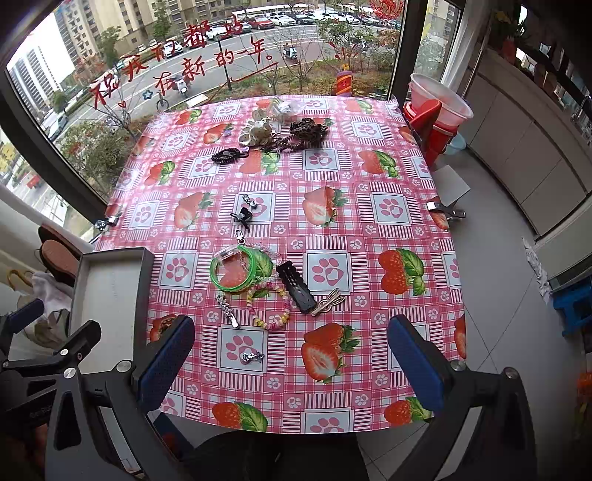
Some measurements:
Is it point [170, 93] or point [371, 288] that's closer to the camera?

point [371, 288]

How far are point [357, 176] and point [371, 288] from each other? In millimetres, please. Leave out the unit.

226

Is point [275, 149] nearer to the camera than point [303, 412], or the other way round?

point [303, 412]

